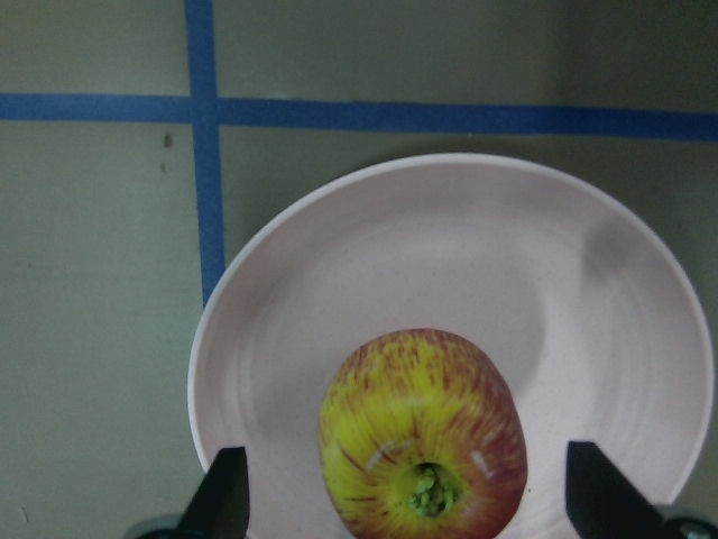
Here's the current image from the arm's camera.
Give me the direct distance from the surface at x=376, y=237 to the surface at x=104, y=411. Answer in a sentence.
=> The segment joining the surface at x=376, y=237 and the surface at x=104, y=411 has a length of 14.8 centimeters.
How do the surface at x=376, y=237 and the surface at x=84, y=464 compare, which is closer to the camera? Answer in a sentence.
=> Weighing the surface at x=376, y=237 against the surface at x=84, y=464 for camera distance, the nearer is the surface at x=376, y=237.
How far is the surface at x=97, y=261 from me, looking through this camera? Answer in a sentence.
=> The estimated depth of the surface at x=97, y=261 from the camera is 21.2 centimeters.
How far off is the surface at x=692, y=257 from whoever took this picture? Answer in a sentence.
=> The depth of the surface at x=692, y=257 is 20.3 centimeters.
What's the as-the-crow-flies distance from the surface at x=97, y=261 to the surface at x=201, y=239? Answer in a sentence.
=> From the surface at x=97, y=261 to the surface at x=201, y=239 it is 4.5 centimeters.
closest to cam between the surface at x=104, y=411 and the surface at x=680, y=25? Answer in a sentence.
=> Depth-wise, of the surface at x=104, y=411 and the surface at x=680, y=25, the nearer is the surface at x=680, y=25.
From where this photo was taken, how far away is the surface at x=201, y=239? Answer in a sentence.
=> In this image, the depth of the surface at x=201, y=239 is roughly 20.8 centimeters.
